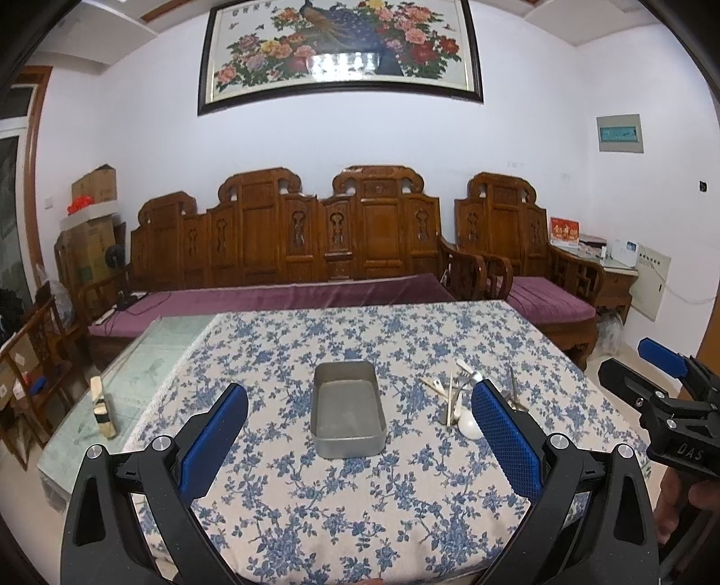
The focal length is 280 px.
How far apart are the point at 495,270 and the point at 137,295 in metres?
2.151

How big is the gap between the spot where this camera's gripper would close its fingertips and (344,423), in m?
0.393

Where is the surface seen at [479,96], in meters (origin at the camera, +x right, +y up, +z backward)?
(0.756, 1.326, -1.248)

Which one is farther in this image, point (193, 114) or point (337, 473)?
point (193, 114)

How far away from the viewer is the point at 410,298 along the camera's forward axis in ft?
4.163

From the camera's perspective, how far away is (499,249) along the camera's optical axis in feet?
5.104

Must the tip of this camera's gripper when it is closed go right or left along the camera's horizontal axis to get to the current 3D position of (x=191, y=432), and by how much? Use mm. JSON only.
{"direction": "left", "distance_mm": 57}

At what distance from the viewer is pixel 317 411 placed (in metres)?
0.508

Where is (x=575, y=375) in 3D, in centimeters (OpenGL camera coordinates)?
(55.2, -17.8, -53.2)

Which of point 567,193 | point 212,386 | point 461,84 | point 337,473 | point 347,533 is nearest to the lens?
point 347,533

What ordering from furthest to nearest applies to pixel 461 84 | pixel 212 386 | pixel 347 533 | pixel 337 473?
pixel 461 84 → pixel 212 386 → pixel 337 473 → pixel 347 533

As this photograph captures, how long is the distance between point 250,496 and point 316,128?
5.496ft

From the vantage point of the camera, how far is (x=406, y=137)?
1.384 m

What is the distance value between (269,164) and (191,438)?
1681 millimetres

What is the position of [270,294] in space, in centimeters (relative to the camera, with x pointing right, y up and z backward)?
(-46.2, 6.3, -138.1)

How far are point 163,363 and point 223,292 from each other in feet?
2.888

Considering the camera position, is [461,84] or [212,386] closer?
[212,386]

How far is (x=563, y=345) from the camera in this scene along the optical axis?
1098 mm

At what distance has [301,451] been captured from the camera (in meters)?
0.419

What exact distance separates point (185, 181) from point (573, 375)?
2144 mm

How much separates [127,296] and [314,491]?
1875 millimetres

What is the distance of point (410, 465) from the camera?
1.272ft

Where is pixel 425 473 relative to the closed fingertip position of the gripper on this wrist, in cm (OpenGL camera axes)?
(10.5, -22.9, -24.1)

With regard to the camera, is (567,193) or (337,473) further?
(567,193)

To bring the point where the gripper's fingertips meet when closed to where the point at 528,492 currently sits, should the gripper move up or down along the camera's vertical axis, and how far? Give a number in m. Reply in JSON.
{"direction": "down", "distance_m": 0.023}

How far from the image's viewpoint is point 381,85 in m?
1.246

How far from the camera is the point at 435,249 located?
5.060 ft
